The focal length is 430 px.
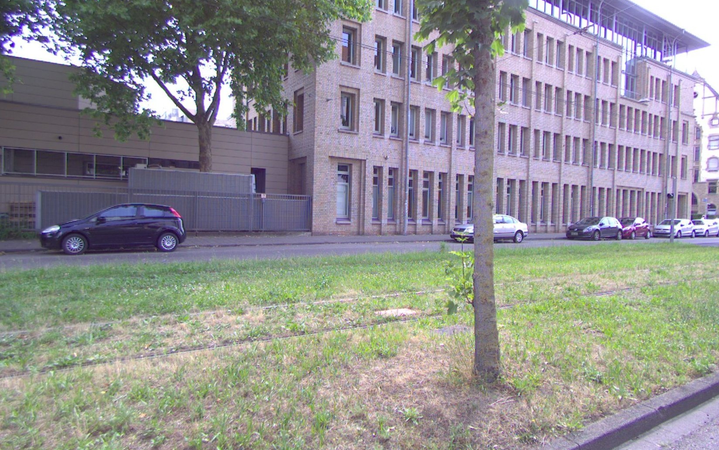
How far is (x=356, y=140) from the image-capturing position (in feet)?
73.3

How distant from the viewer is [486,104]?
334 cm

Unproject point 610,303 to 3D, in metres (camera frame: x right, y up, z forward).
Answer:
(3.95, -1.18, 6.93)

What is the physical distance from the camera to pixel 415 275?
8817 millimetres

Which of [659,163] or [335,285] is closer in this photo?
[335,285]

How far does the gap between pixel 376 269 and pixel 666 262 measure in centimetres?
900

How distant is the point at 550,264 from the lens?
1107cm

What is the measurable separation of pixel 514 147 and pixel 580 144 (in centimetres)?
871

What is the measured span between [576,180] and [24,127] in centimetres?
3502

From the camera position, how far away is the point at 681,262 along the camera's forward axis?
42.7ft

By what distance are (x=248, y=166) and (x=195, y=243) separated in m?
7.91

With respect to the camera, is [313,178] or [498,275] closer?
[498,275]

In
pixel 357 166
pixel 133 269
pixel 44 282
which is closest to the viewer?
pixel 44 282

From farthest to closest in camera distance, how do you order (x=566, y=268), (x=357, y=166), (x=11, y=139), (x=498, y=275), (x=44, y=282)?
(x=357, y=166) > (x=11, y=139) > (x=566, y=268) > (x=498, y=275) > (x=44, y=282)

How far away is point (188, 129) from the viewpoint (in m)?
20.7

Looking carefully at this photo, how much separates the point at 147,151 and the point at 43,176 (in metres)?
4.22

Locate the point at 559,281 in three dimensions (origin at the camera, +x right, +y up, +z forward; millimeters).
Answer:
(4038, -1099, 8870)

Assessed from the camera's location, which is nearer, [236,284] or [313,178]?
[236,284]

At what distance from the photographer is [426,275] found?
29.4 ft

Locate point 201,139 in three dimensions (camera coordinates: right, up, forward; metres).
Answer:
(-7.08, 3.69, 18.88)

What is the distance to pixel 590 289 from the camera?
8.23 metres

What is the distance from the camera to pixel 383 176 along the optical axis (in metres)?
23.7

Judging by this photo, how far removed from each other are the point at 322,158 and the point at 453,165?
30.5 ft
